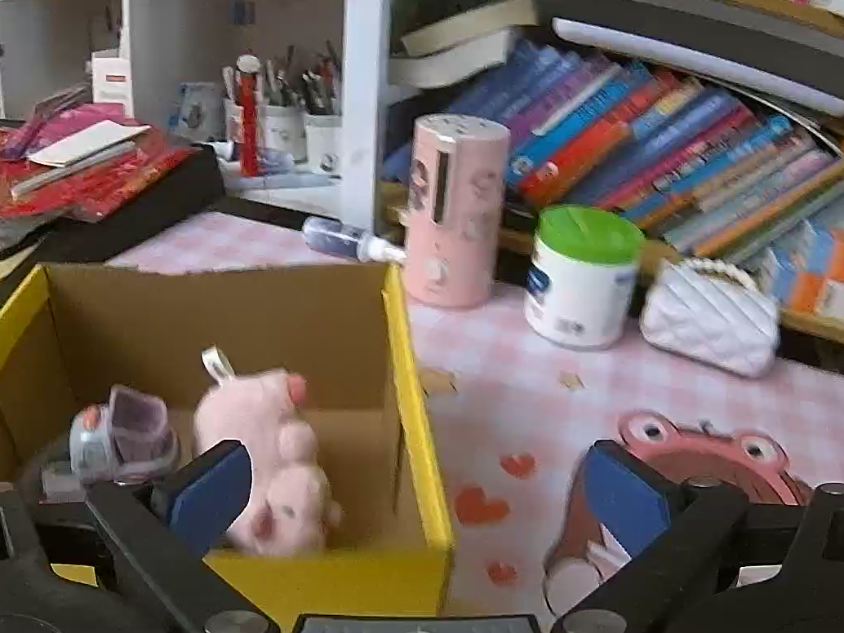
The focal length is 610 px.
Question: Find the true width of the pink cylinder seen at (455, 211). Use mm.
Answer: 84 mm

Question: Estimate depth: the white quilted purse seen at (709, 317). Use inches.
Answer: 18.7 in

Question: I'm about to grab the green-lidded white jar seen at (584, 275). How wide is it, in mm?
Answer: 92 mm

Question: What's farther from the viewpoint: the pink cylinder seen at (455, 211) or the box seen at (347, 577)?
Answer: The pink cylinder

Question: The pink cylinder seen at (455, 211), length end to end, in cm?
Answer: 17.4 cm

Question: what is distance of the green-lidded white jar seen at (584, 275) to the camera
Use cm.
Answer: 47.5 cm

